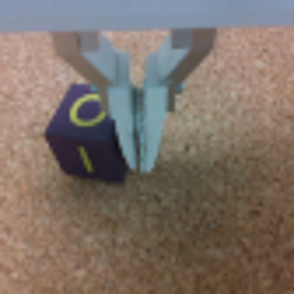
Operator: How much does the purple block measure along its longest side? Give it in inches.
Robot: 1.7
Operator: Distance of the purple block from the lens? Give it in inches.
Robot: 6.2
